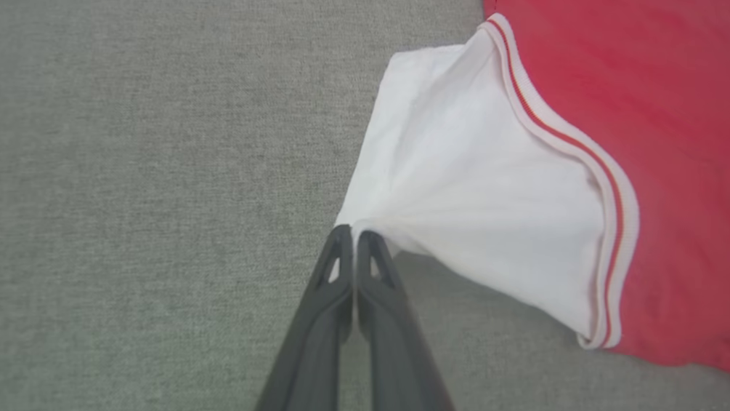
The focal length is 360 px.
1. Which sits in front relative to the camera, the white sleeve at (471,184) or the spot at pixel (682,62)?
The white sleeve at (471,184), I think.
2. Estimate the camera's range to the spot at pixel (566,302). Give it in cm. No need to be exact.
Around 14 cm.
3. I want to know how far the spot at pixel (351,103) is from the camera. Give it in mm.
Maybe 167 mm.
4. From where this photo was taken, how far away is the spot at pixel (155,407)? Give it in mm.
The camera is 115 mm from the spot at pixel (155,407).
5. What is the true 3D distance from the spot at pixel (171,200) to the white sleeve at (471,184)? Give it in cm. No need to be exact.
Estimated: 12 cm.
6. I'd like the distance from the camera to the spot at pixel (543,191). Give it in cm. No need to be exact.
Approximately 15 cm.
